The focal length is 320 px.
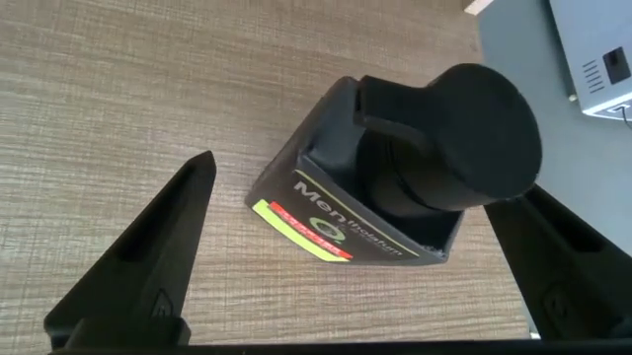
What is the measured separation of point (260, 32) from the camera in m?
0.214

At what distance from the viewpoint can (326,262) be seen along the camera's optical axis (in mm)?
186

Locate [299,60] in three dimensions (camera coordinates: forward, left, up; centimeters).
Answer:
(21.9, 1.1, 7.8)

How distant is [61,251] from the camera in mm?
144

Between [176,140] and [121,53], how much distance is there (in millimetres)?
59

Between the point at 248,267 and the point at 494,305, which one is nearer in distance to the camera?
the point at 248,267

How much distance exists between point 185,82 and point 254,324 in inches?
5.54

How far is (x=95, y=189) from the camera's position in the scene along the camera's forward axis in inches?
6.14

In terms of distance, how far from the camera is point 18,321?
0.133 meters

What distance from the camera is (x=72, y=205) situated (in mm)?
151

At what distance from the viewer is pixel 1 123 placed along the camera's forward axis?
0.150 m

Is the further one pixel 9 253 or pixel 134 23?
pixel 134 23

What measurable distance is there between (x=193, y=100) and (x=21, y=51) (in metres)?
0.084

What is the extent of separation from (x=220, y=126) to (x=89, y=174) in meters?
0.070

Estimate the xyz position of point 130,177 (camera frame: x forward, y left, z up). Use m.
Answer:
(0.163, 0.094, -0.001)

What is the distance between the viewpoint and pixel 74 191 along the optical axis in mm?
153

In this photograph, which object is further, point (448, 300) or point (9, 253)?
point (448, 300)

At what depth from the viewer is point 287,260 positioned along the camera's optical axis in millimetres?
180

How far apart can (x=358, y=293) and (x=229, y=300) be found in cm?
7.5

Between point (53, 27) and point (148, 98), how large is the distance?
0.060 meters

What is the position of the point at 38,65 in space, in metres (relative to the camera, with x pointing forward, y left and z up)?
(0.162, 0.141, 0.056)
